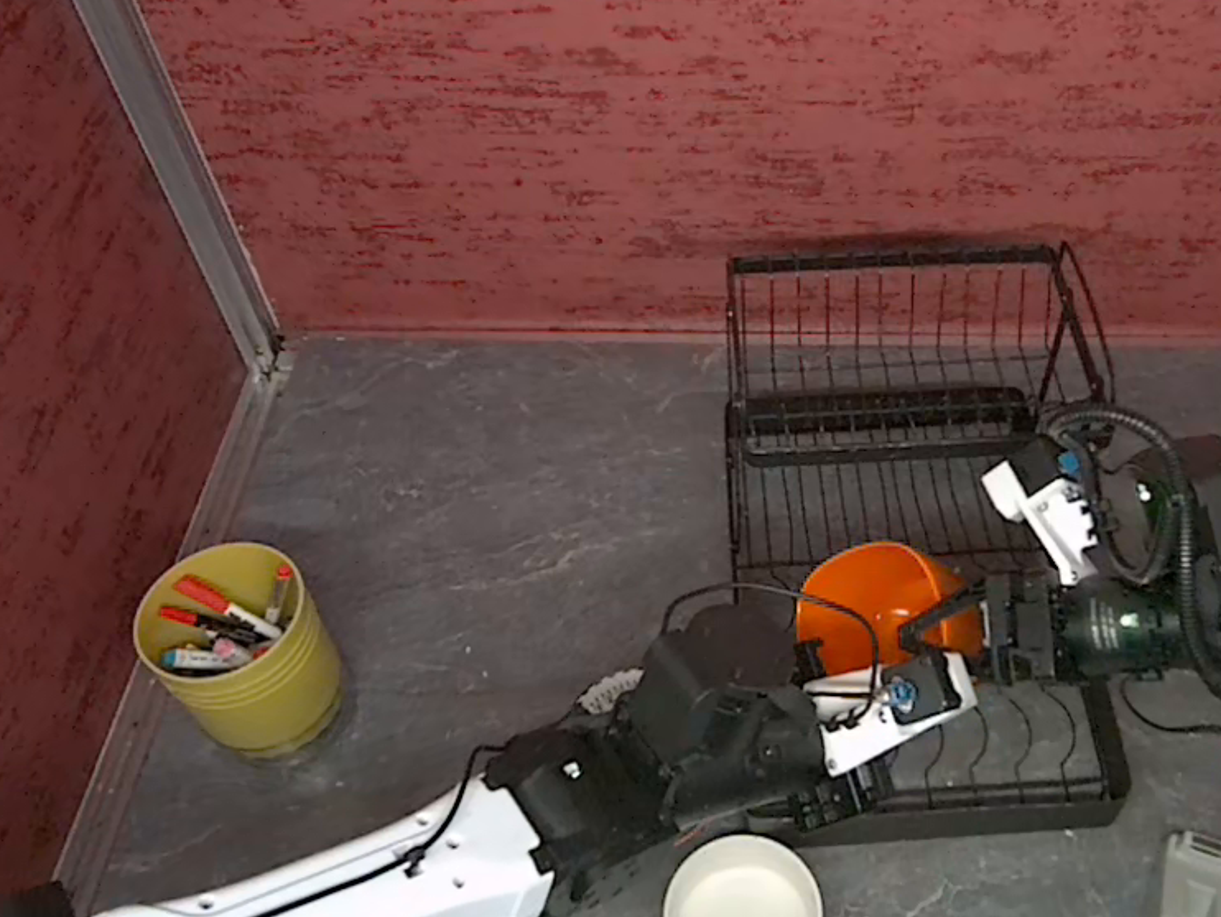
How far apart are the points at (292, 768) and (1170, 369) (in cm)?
90.3
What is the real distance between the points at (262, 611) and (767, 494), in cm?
42.9
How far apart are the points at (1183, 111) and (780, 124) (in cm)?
35.9
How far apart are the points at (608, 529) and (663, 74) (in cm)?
40.2
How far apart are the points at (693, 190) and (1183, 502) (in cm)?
64.7
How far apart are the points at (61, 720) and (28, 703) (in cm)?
5.3
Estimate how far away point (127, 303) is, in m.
1.04
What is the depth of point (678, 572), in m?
1.06
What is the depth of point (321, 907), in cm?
48.1
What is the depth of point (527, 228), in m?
1.16
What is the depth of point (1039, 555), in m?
0.71
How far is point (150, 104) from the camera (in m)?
1.03
